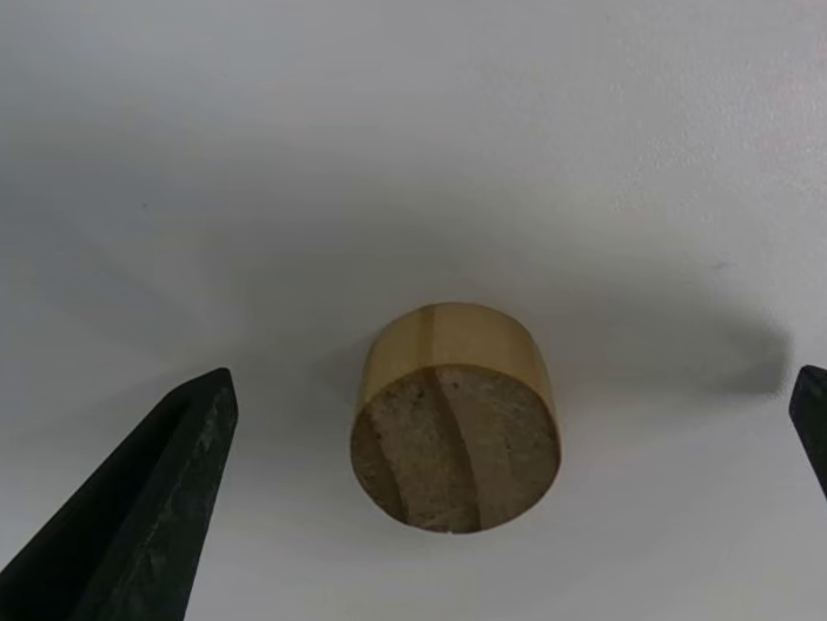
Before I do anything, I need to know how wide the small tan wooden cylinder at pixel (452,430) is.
It's about 0.029 m across.
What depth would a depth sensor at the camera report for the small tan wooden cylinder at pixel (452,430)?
Roughly 0.113 m from the viewpoint.
